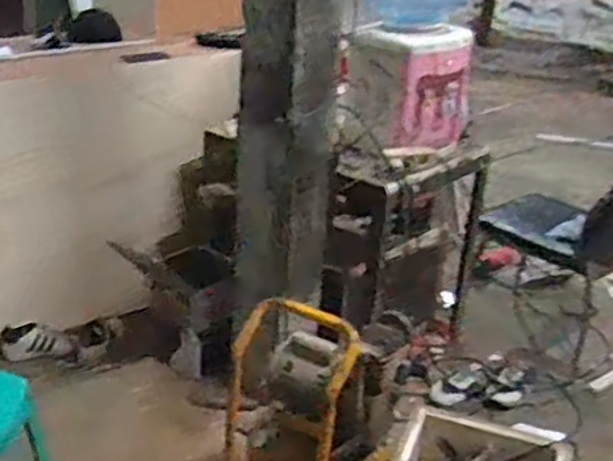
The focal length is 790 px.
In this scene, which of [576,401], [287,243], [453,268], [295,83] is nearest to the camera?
[295,83]

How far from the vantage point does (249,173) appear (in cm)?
209.7

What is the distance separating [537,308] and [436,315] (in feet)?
1.48

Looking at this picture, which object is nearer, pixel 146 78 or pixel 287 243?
pixel 287 243

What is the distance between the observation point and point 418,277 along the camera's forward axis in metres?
2.41

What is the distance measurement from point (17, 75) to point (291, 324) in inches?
43.90

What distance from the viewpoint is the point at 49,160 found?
2390mm

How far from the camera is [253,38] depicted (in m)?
1.94

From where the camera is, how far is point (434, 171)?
2151 millimetres

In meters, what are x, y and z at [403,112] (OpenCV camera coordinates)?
(0.243, -0.301, 2.116)

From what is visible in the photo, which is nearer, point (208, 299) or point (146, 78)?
point (208, 299)

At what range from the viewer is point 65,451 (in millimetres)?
2358

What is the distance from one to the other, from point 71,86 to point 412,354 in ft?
4.28

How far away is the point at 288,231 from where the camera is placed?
6.938ft

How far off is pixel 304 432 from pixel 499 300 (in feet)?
3.85

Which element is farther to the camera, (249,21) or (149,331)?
(149,331)

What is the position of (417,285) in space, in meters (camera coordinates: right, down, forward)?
(0.325, 0.165, 2.404)

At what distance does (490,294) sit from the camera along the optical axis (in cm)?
276.7

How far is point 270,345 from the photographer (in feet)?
6.09

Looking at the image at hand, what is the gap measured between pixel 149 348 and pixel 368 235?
0.75m

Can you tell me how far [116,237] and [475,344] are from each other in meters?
1.30

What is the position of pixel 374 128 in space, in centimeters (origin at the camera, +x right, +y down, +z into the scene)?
(17.0, -26.3, 211.7)

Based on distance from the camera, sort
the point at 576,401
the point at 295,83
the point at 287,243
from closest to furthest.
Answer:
the point at 295,83, the point at 287,243, the point at 576,401
